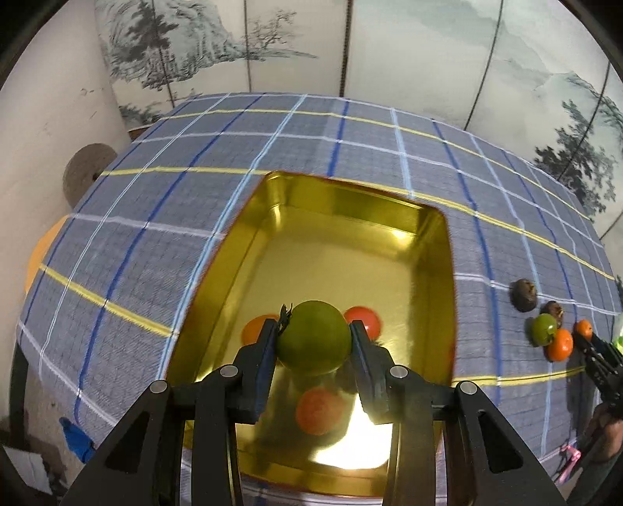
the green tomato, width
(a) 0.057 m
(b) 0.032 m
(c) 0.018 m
b
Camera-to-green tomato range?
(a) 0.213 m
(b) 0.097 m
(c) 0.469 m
b
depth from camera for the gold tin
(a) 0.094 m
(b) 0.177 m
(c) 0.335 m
b
